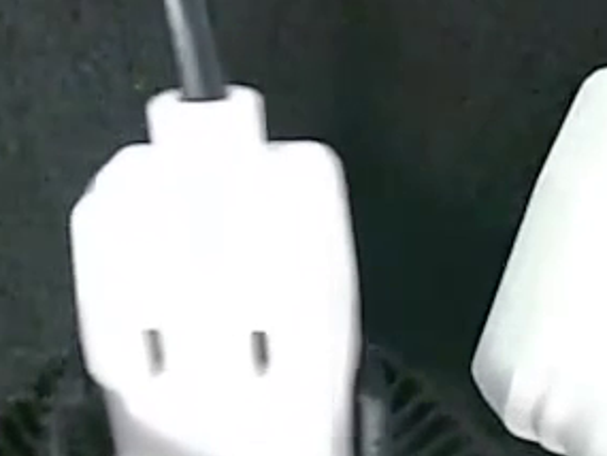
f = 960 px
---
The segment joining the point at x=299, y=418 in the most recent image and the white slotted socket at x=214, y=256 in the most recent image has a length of 0.022m.
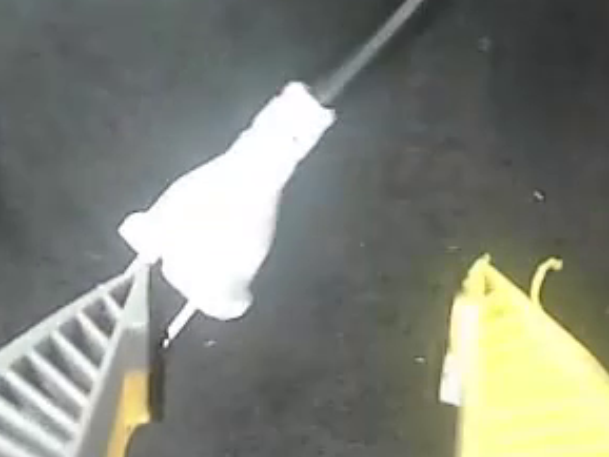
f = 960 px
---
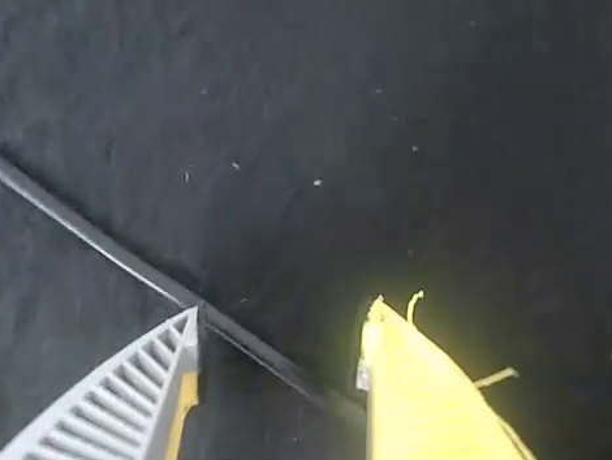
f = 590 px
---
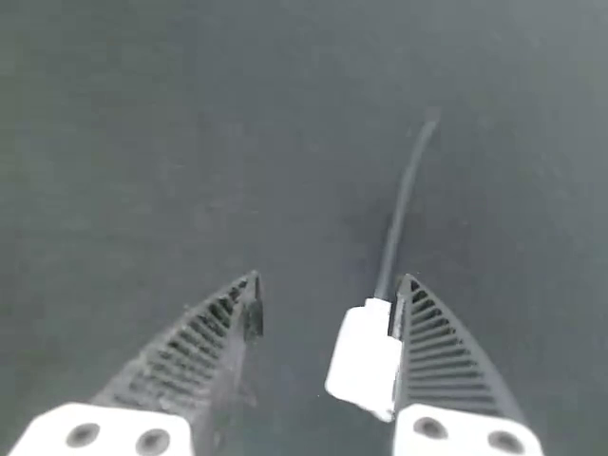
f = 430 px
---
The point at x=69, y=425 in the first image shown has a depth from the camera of 0.110m.
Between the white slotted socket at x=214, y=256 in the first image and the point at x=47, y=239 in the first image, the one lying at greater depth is the point at x=47, y=239 in the first image.
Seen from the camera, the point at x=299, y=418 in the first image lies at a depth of 0.113m.
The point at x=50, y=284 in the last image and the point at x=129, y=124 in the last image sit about 0.096m from each other.
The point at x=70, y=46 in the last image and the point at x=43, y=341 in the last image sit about 0.165m from each other.
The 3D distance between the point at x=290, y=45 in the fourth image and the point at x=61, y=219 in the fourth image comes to 0.168m.
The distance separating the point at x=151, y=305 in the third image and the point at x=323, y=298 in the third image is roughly 0.040m.
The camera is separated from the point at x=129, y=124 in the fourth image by 0.246m.
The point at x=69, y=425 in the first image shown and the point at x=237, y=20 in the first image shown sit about 0.058m from each other.
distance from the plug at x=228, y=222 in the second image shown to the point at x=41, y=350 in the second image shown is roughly 0.054m
